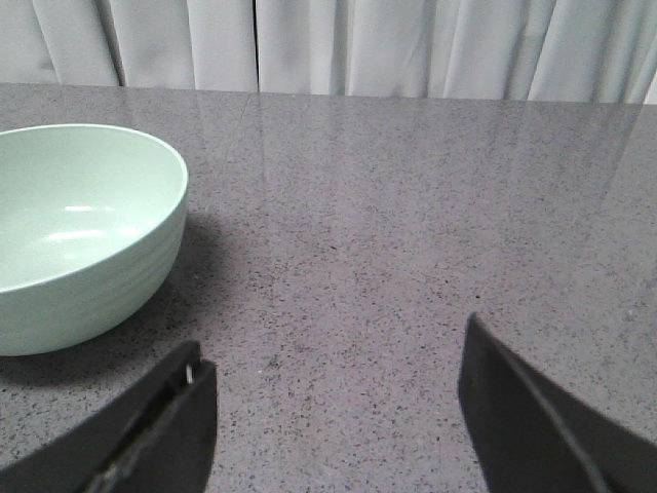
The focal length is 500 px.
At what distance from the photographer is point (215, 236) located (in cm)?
45.3

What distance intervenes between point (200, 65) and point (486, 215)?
455 millimetres

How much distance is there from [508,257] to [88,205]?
35.8 cm

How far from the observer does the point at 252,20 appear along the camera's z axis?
0.677 metres

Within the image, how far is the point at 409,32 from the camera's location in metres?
0.678

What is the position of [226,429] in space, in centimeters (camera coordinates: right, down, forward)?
(-5.8, 11.5, 30.1)

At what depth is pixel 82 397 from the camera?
315 mm

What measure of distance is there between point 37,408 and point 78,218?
0.548ft

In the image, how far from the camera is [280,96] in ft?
2.368

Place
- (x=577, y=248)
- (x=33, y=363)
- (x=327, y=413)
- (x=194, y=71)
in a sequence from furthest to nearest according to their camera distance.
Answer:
(x=194, y=71) > (x=577, y=248) > (x=33, y=363) > (x=327, y=413)

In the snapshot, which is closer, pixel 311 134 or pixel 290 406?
pixel 290 406

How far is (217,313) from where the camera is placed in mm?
376

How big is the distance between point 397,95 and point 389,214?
1.002ft

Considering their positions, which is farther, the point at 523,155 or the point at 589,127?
the point at 589,127

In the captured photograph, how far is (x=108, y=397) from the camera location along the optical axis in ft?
1.035

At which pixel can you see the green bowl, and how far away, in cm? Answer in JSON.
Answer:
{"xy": [77, 231], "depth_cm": 42.0}

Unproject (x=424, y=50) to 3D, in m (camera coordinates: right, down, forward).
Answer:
(0.135, -0.250, 0.693)

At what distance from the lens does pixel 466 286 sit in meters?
0.408
